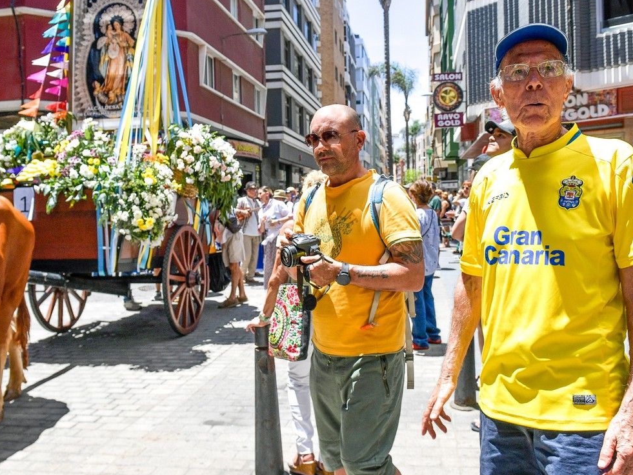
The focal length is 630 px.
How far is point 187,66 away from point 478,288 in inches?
732

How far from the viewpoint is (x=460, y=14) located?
95.1ft

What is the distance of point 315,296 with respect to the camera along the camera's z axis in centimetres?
298

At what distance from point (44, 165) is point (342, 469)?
5633 mm

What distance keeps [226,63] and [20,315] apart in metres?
18.7

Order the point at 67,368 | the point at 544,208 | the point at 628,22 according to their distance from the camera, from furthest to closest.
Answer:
the point at 628,22 > the point at 67,368 > the point at 544,208

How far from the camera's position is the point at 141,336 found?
8410 millimetres

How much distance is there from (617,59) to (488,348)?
52.4ft

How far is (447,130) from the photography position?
38.8 metres

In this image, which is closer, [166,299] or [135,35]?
[166,299]

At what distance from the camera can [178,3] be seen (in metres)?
19.1

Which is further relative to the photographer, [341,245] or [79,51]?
[79,51]

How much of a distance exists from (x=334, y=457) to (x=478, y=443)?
2001 millimetres

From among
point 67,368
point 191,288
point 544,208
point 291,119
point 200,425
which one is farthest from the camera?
point 291,119

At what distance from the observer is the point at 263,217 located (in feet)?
37.3

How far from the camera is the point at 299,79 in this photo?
3688 centimetres

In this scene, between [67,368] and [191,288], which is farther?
[191,288]

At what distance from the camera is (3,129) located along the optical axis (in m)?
18.7

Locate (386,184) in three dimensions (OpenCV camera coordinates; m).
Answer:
(0.33, -0.25, 2.98)

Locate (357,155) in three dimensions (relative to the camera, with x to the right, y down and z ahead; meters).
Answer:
(0.20, -0.40, 3.05)

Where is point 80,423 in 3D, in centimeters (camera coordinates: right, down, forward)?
(-194, 153, 523)

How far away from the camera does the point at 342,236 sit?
9.66ft

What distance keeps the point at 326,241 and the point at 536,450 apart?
136 cm
